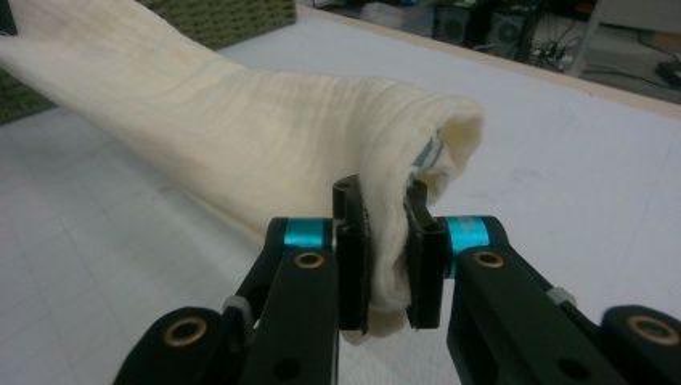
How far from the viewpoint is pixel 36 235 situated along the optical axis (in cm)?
22.8

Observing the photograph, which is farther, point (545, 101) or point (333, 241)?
point (545, 101)

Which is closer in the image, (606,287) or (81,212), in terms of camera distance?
(606,287)

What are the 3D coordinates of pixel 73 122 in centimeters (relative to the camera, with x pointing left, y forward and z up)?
(25.7, 33.3, 6.7)

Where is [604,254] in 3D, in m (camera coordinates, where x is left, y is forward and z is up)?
(-0.152, 0.199, -0.036)

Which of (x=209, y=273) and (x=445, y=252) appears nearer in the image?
(x=445, y=252)

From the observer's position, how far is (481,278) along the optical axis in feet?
0.205

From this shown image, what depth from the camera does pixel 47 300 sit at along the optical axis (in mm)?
192

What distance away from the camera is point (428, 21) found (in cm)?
247.9

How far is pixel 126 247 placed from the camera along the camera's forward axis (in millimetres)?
217

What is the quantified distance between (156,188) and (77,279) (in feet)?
0.260

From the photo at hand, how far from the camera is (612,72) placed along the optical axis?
1.781 metres

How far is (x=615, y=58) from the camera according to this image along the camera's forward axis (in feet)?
6.244

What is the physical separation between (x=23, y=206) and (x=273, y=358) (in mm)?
300

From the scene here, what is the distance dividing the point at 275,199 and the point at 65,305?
0.140 metres

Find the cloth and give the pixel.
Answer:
[241, 121]

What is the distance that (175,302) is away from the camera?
0.616 feet

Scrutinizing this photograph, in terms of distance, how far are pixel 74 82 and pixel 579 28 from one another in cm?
275.6
